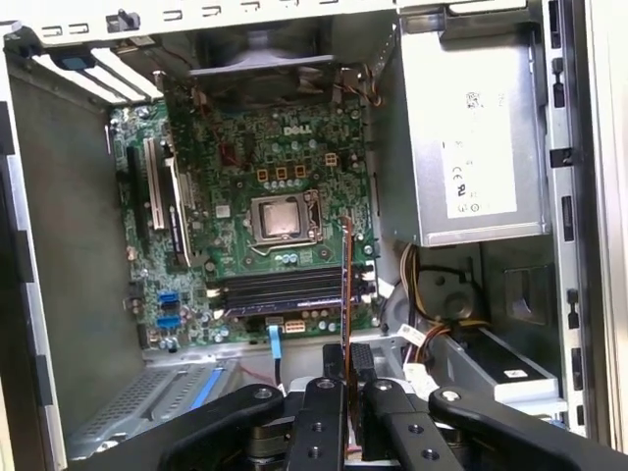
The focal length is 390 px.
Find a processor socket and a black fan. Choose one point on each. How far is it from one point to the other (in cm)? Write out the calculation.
Processor socket: at (285, 218), depth ≈ 37.6 cm
Black fan: at (278, 64), depth ≈ 23.2 cm
Gap in the image plane ≈ 8.5 cm
Depth gap = 37.6 - 23.2 = 14.4 cm
Distance = √(gap in the image plane² + depth gap²) = √(8.5² + 14.4²) = 16.7 cm
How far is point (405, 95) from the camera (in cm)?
23.6
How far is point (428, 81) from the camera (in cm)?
23.3
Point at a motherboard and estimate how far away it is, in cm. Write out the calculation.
Pixel: (236, 200)
Opposite edges: (124, 220), (369, 200)
Size in the image = √((369 - 124)² + (220 - 200)²) = 246 px
Actual size ≈ 24.2 cm
Distance = focal length × actual size / size in the image = 390 × 24.2 / 246 = 38.4 cm
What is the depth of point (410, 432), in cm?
9.0
